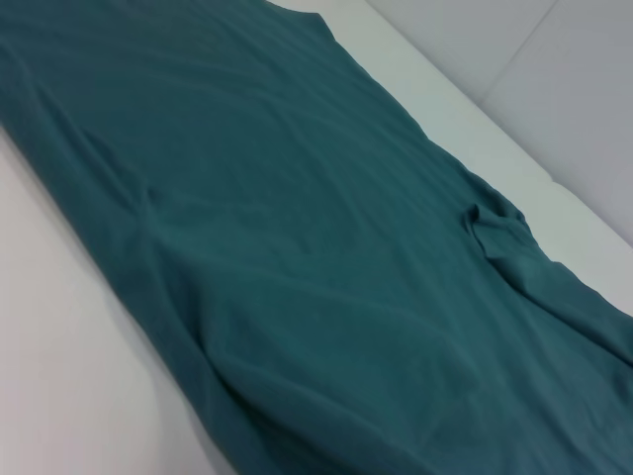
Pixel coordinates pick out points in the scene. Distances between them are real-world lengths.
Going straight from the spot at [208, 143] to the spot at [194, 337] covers 17.1 centimetres.
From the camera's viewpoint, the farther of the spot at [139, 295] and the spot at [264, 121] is the spot at [264, 121].
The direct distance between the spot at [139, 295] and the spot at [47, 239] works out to 4.8 centimetres.
